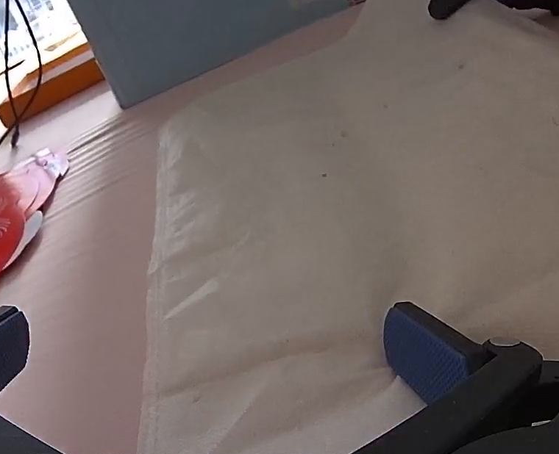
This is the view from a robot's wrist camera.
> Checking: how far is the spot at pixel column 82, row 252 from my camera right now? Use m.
around 0.281 m
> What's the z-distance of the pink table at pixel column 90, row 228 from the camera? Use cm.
around 30.2 cm
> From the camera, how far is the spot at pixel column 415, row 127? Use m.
around 0.251 m
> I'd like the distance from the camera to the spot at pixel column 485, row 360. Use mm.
around 99 mm
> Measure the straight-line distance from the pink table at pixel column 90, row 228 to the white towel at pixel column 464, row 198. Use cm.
around 20.7 cm
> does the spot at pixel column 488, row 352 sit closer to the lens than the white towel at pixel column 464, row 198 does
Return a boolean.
true
